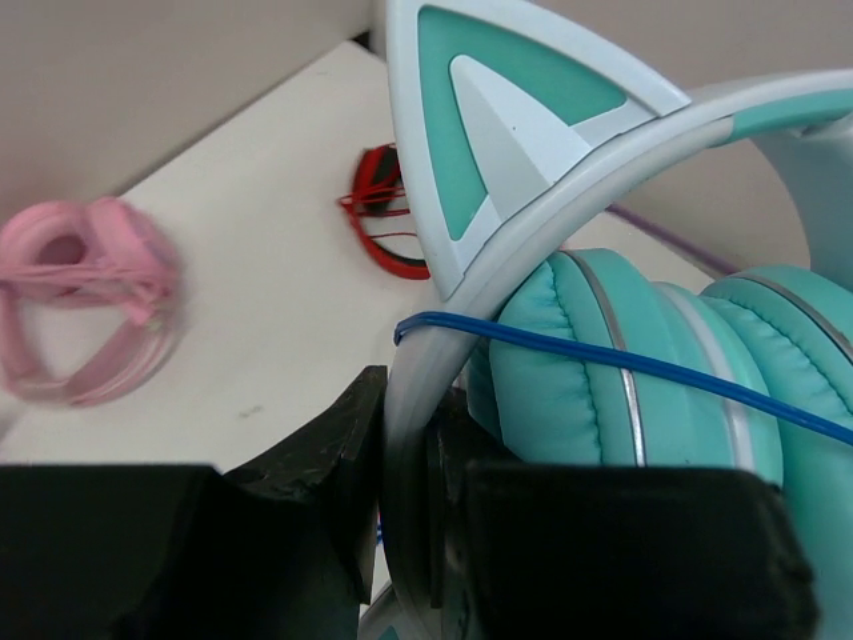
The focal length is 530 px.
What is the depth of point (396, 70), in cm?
8.6
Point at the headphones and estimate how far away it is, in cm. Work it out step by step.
Location: (69, 254)
Edge pixels: (89, 206), (89, 404)
Apparent span = 404 - 206 = 198 px
Actual span ≈ 20.0 cm
Depth = focal length · actual span / apparent span = 530 · 20.0 / 198 = 53.5 cm
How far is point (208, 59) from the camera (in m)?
0.623
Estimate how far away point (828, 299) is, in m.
0.105
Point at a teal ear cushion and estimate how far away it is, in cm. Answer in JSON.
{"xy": [804, 367], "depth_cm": 9.9}
